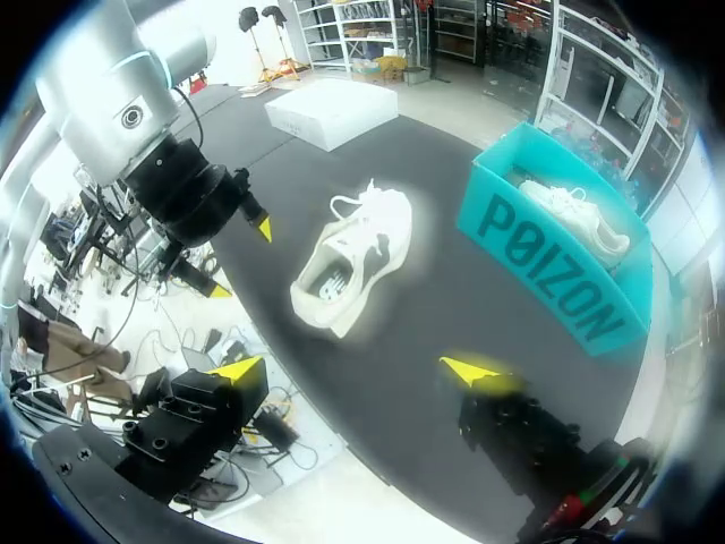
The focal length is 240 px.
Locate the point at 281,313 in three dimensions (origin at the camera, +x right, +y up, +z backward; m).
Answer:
(-0.129, -0.067, -0.403)

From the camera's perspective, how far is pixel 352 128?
58.7 centimetres

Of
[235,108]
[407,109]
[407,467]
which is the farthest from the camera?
[407,109]

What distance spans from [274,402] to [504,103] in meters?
4.016

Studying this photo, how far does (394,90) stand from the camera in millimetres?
2456

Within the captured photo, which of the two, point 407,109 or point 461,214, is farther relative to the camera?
point 407,109

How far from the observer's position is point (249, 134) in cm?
76.0

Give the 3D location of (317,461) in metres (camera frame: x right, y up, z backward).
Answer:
(-0.158, -0.790, -0.776)

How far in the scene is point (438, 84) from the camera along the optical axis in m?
2.507

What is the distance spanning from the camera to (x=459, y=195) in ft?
1.535

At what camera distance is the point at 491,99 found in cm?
224.3

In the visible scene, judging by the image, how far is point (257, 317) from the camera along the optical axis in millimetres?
406

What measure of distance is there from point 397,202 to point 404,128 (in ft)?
1.277

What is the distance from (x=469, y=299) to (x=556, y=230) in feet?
0.608

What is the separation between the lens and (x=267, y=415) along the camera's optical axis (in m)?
0.871

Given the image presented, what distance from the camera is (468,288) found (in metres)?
0.375

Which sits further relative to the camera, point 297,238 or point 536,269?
point 297,238

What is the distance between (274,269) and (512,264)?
44.3 cm

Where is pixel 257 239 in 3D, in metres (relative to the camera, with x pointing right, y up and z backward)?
(-0.212, 0.076, -0.488)

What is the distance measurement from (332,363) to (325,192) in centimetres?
36.7

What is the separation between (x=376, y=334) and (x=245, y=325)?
3.211ft

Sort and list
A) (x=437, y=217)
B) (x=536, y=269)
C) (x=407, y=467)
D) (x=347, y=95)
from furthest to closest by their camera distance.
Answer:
(x=347, y=95)
(x=437, y=217)
(x=536, y=269)
(x=407, y=467)

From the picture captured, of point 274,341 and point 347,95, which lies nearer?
point 274,341
